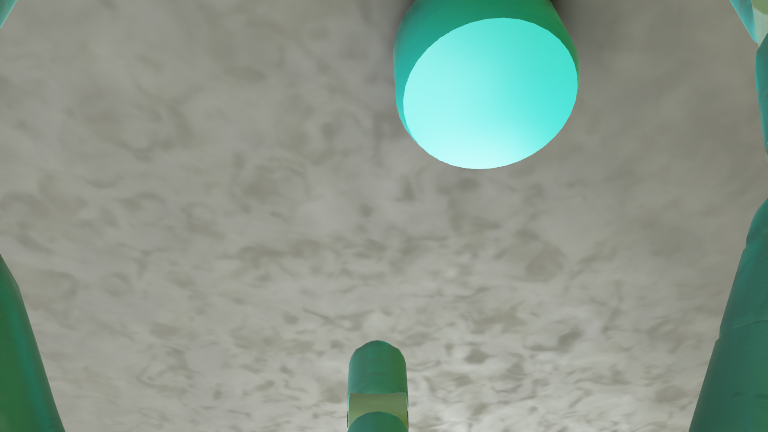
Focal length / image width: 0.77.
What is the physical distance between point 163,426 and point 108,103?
0.439 metres

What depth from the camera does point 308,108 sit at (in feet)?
1.310

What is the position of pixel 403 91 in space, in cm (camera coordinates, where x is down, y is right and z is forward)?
(-6.8, 1.1, 32.5)

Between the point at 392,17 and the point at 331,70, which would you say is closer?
the point at 392,17

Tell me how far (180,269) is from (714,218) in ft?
1.454

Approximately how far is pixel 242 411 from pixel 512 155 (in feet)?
1.541

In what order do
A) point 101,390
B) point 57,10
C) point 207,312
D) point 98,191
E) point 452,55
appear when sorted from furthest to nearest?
point 101,390, point 207,312, point 98,191, point 57,10, point 452,55

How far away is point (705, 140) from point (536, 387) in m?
0.333

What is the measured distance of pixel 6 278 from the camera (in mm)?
64

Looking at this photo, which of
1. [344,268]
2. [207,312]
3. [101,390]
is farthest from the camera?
[101,390]

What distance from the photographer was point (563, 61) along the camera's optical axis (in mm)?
312

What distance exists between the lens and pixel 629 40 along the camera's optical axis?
14.58 inches

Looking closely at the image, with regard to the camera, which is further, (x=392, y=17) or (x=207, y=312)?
(x=207, y=312)

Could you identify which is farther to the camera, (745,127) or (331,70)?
(745,127)

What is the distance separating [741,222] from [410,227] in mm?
269

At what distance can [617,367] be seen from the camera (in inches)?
24.46

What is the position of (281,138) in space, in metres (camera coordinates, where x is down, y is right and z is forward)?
(-0.054, -0.072, 0.415)

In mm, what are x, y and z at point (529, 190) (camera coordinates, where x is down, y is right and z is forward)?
(-20, 111, 453)

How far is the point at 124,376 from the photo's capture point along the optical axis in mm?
615

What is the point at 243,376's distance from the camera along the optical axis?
2.031 ft

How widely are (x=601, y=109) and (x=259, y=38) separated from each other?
9.13 inches

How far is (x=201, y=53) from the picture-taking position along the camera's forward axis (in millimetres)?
371

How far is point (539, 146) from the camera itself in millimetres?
350
